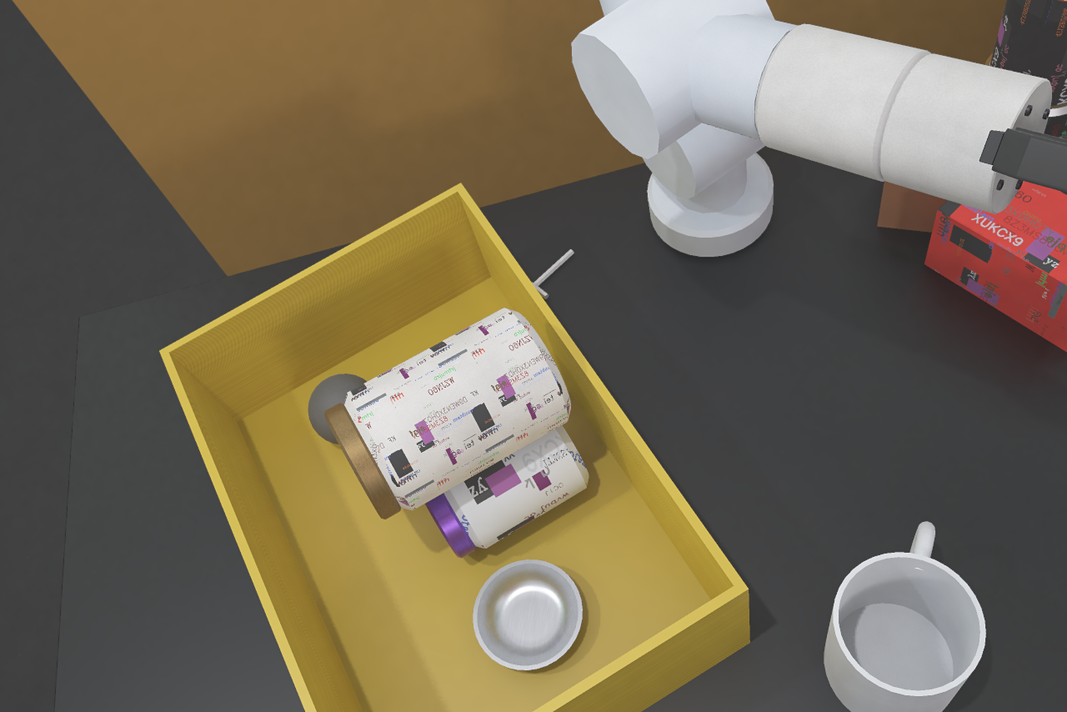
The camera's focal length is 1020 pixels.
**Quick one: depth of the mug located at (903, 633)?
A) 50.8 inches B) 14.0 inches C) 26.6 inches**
C

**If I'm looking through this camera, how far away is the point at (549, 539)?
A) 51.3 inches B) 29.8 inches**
B

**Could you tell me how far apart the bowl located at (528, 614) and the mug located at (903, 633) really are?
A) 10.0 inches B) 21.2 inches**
A

